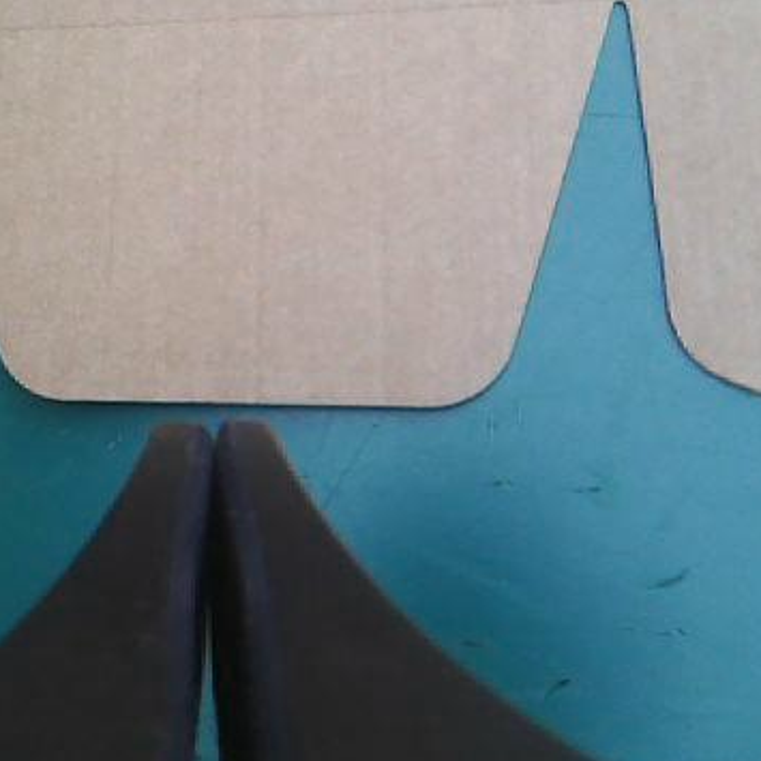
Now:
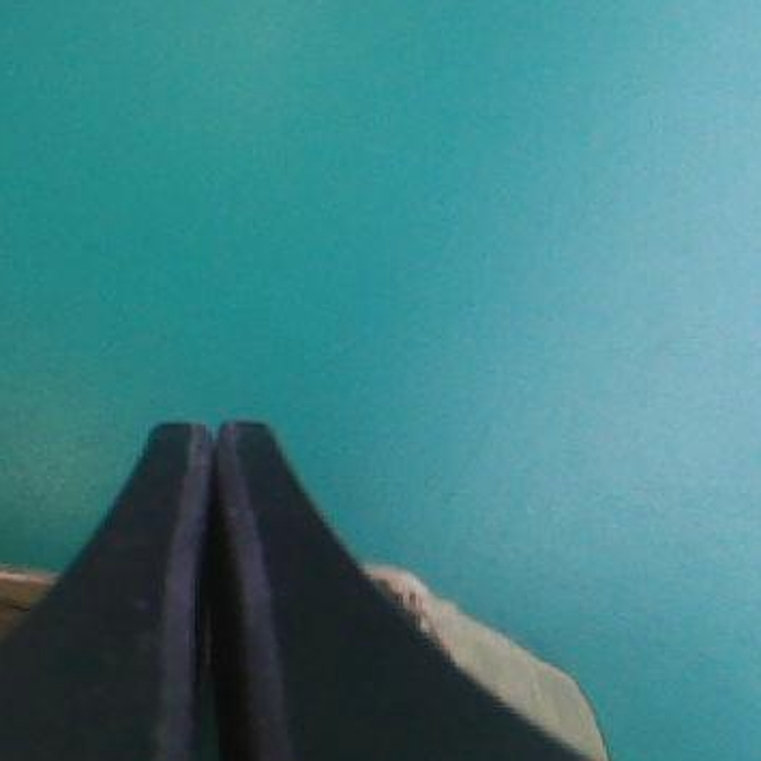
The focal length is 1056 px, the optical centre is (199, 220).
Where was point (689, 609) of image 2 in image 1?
out of view
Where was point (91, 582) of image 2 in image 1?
on the gripper
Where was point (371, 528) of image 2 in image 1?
out of view
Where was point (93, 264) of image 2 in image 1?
out of view
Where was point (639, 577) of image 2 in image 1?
out of view
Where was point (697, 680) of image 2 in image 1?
out of view
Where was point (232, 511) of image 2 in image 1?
on the gripper
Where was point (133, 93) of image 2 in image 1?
out of view
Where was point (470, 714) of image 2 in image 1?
on the gripper
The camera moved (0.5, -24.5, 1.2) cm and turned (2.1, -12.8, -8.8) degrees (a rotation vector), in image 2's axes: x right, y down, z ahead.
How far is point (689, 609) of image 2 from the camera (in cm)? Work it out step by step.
Match in image 1: out of view, so can't triangulate
Depth by eye ≈ 27.7 cm
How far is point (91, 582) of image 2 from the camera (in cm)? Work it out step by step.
Match in image 1: it moves with the camera, so can't triangulate
Depth by eye ≈ 8.4 cm
